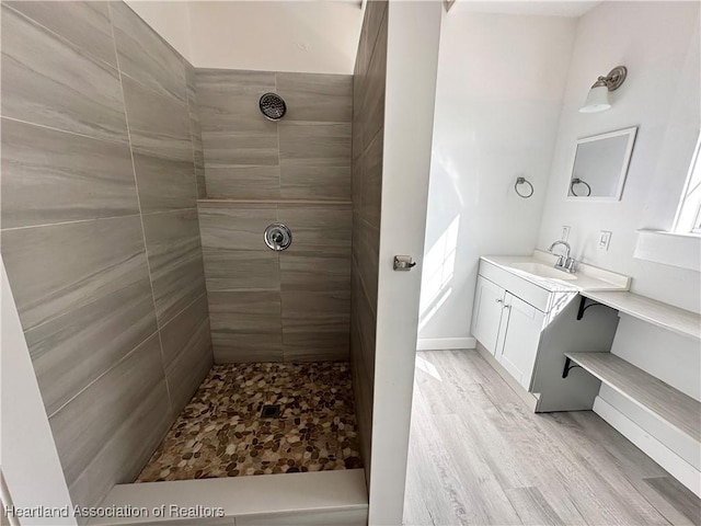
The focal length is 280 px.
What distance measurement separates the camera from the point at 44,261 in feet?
2.82

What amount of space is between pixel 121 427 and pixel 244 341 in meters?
0.93

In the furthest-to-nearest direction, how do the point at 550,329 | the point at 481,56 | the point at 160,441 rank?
the point at 481,56, the point at 550,329, the point at 160,441

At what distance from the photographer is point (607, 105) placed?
1817 mm

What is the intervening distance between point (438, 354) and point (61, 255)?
261cm

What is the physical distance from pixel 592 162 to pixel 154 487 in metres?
3.17

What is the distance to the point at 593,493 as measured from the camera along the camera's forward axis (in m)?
1.41

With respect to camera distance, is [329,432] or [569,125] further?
[569,125]

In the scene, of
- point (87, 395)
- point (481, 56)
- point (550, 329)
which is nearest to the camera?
point (87, 395)

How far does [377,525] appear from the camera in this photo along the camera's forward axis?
1146 mm

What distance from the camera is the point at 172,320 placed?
1.52 metres

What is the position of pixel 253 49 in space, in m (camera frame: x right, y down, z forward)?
(-0.65, -1.43, 1.87)

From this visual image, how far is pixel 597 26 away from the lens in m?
1.97

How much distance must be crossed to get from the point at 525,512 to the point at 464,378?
38.9 inches

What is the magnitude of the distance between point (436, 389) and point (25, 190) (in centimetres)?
240

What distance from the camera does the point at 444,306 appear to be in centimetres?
259

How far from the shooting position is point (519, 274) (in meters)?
2.01

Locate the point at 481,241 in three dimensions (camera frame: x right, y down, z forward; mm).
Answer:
(1163, -190, 2482)

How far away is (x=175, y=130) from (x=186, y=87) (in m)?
0.35

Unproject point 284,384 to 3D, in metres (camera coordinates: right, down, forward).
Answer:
(-0.45, 0.82, 1.90)

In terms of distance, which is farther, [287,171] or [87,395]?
[287,171]

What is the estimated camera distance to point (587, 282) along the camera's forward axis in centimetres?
189
